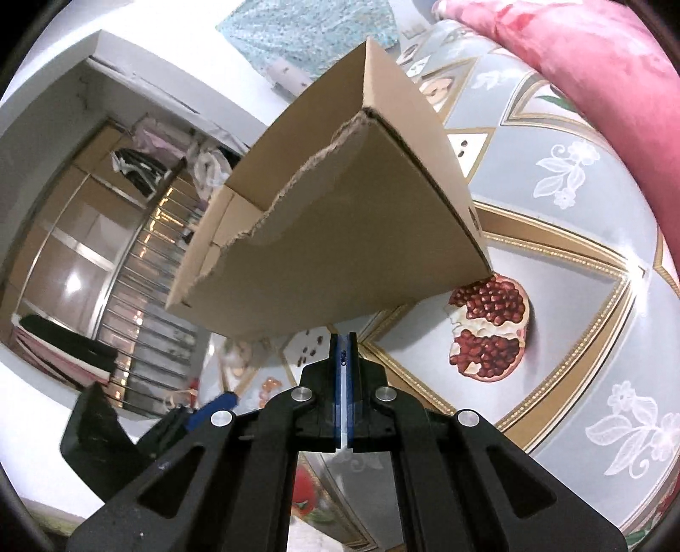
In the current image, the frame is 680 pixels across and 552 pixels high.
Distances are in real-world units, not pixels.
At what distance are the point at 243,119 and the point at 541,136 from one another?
1.958 m

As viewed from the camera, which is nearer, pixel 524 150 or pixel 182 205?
pixel 524 150

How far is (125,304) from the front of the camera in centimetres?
173.0

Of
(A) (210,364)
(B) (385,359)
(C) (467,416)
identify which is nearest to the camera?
(C) (467,416)

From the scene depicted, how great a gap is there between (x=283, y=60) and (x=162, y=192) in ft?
5.683

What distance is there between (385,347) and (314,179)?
0.116 m

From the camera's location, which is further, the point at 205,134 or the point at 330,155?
the point at 205,134

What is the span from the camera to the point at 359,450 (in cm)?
7.0

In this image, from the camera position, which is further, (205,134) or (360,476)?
(205,134)

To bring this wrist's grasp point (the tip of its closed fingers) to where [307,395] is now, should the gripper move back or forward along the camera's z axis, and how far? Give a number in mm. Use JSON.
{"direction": "back", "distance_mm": 48}

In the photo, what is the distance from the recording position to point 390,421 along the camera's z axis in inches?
2.88

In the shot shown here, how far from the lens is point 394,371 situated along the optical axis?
0.149 m

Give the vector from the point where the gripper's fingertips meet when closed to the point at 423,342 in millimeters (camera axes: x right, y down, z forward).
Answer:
(43, 0, 15)

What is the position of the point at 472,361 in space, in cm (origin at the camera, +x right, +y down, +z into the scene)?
(6.4, 4.2, 11.9)

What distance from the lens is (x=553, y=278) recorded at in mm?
100

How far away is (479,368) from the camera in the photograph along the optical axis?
0.374ft

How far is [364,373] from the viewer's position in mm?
97

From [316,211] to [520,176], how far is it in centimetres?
13.1

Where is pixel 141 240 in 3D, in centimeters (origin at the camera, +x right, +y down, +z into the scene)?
(-198.0, -37.5, 192.5)

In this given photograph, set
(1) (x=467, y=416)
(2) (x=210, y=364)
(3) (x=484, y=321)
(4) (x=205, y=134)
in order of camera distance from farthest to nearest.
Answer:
(4) (x=205, y=134) > (2) (x=210, y=364) > (3) (x=484, y=321) > (1) (x=467, y=416)

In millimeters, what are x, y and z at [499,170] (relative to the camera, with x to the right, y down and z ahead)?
(103, -73, 144)

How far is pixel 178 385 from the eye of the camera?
193.0cm

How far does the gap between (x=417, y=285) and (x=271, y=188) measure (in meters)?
0.289

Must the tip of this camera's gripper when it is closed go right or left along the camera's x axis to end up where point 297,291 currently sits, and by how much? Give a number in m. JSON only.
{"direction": "left", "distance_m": 0.032}

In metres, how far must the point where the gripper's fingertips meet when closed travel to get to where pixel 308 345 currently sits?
0.096

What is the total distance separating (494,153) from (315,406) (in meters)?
0.191

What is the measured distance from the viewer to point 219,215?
32.6 centimetres
